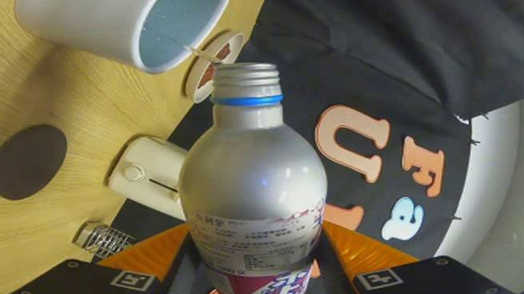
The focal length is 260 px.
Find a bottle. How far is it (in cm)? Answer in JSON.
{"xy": [252, 175], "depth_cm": 9.3}
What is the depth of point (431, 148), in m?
0.913
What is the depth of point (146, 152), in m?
0.418
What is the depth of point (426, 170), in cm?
88.7
